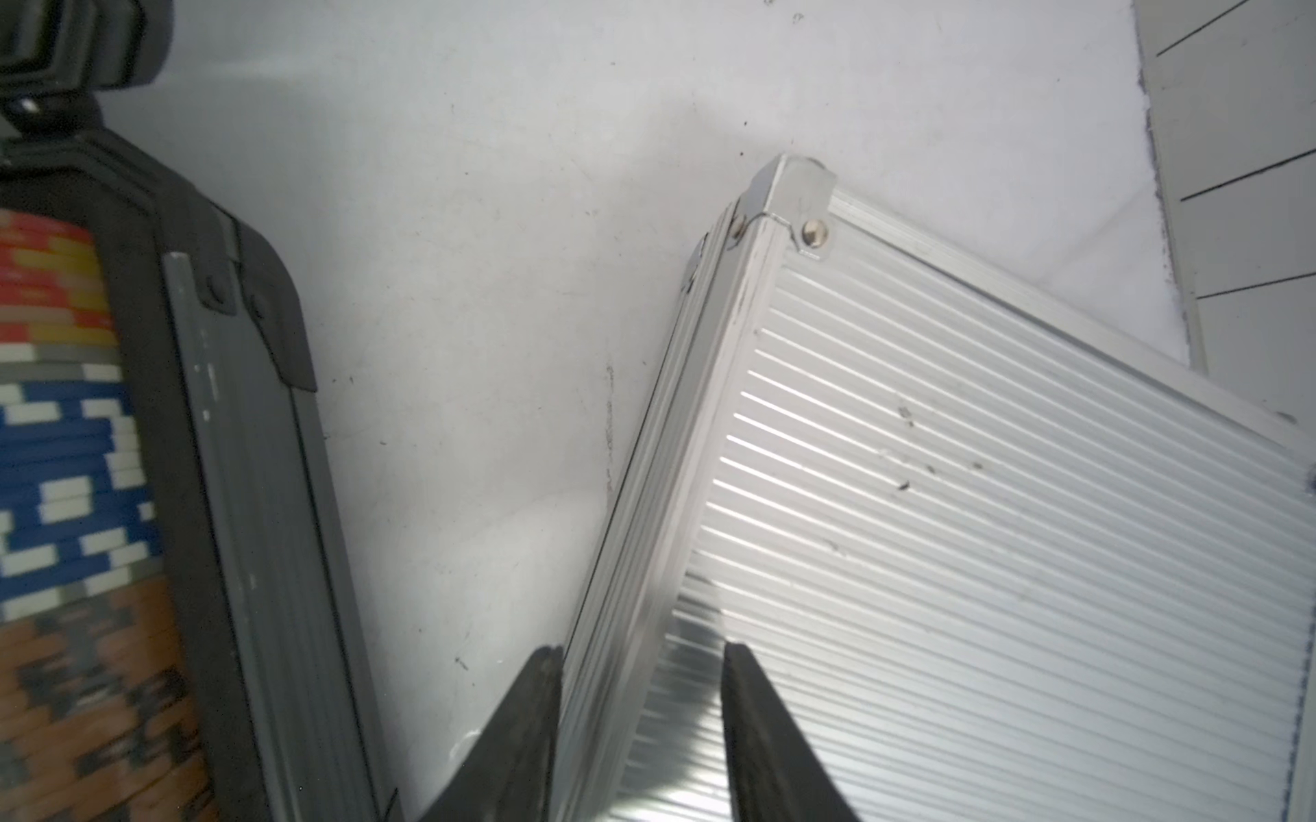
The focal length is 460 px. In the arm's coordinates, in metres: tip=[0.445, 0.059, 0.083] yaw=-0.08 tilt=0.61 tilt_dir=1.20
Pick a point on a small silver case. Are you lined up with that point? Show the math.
Small silver case: pixel (996, 532)
Where the gripper would land, going straight down: (645, 669)
Error right in the picture ≈ 0.095 m
Error up in the picture ≈ 0.025 m
Picture right, in the arm's axes = (cos(yaw), sin(yaw)) = (cos(-0.08), sin(-0.08)) = (0.997, -0.080)
Picture up, in the arm's axes = (-sin(yaw), cos(yaw)) = (0.080, 0.997)
Move = error right × picture right + error up × picture up = 0.095 × (0.997, -0.080) + 0.025 × (0.080, 0.997) = (0.097, 0.017) m
Goal = tip + move = (0.445, 0.059) + (0.097, 0.017) = (0.542, 0.076) m
Distance to move = √(0.097² + 0.017²) = 0.098 m
Lined up (within 0.02 m)? 0.098 ≥ 0.02, so no
